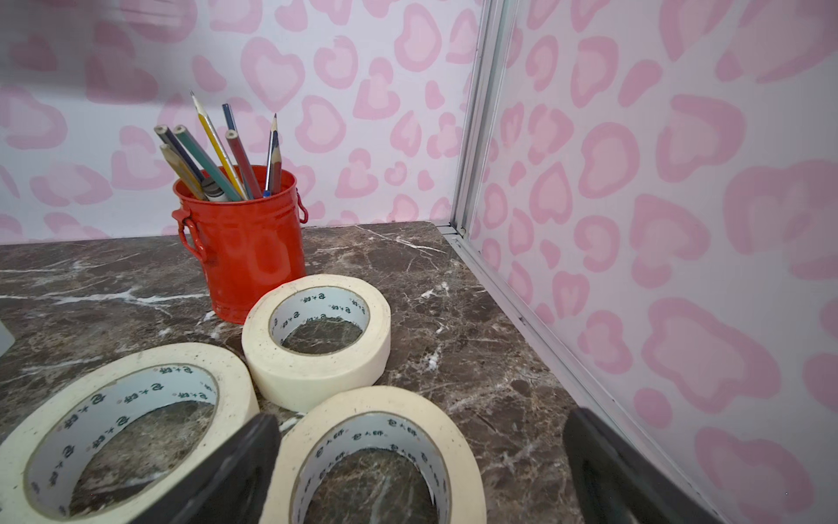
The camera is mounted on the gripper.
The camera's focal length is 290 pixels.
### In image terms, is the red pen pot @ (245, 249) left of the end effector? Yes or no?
Yes.

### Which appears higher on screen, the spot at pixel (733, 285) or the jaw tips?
The spot at pixel (733, 285).

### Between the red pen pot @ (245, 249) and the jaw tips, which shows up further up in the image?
The red pen pot @ (245, 249).

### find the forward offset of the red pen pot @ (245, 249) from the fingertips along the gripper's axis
15.7 centimeters.

